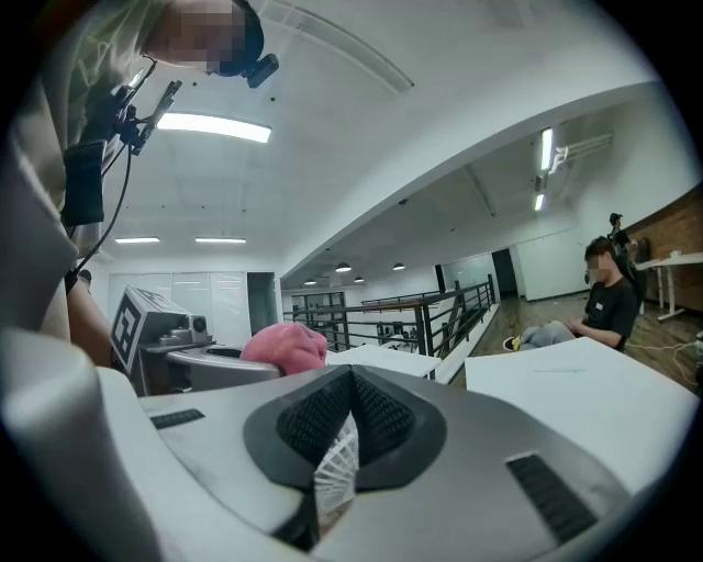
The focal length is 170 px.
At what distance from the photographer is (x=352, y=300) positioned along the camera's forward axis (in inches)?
303.37

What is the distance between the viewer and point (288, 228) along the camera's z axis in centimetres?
434.1

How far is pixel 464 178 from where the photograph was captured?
2.978 meters

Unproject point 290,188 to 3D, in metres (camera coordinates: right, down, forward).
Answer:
(-1.304, -1.947, 3.212)

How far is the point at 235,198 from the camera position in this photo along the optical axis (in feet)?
10.209

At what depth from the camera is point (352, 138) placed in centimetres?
203.1

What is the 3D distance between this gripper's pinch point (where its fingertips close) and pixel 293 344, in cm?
5.6

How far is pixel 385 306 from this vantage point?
72.04 inches

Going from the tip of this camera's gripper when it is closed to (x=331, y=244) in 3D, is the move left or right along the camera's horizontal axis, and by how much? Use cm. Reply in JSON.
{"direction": "left", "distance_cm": 34.0}

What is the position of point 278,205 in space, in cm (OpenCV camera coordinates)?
(-180.8, -180.5, 375.4)

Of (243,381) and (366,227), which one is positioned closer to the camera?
(243,381)

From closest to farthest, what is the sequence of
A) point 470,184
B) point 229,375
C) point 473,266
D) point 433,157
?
1. point 229,375
2. point 433,157
3. point 470,184
4. point 473,266

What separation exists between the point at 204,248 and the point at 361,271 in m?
6.506

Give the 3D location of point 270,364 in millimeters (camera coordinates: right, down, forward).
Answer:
(-68, 75, 123)

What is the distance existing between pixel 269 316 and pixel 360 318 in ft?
15.768

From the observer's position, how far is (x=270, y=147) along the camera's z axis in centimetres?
212.7

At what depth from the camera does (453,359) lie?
71.36 inches

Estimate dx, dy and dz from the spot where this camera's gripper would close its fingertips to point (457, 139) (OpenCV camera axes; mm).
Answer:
(918, -1228, 899)

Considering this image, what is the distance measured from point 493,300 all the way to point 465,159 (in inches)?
227.81

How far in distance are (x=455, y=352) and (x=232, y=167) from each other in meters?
4.781

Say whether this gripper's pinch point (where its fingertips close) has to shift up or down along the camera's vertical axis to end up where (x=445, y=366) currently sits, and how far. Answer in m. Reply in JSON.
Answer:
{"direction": "down", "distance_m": 1.015}

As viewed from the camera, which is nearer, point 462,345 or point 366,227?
point 462,345

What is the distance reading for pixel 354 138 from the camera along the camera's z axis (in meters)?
1.997

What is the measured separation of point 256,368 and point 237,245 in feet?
17.837

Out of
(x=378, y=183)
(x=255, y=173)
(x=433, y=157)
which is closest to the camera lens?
(x=433, y=157)

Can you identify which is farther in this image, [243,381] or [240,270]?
[240,270]

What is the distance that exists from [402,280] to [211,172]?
7.173 m
